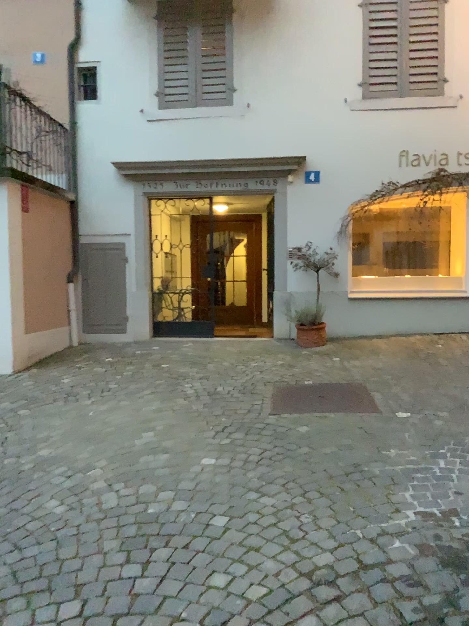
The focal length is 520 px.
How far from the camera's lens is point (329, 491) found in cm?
270

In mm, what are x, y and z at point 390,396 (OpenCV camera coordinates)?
(1264, 723, 4176)

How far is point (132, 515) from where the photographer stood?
2.64 metres

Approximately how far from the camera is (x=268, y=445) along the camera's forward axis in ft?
11.2

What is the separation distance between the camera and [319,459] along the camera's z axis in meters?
3.12

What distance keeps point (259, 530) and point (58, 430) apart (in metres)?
2.08

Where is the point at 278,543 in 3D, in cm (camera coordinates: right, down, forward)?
(20, 104, 228)

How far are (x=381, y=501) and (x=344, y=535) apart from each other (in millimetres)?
361

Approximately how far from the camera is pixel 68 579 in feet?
7.18

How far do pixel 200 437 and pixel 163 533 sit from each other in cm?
118

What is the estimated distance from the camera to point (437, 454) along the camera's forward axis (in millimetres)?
3021

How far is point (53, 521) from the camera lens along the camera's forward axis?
8.77 ft

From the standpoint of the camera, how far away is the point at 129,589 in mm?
2084

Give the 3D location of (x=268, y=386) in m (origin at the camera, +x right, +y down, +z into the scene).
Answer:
(0.32, 0.73, 4.72)

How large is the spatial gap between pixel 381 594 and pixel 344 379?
2945 mm

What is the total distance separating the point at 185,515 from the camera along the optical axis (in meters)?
2.59
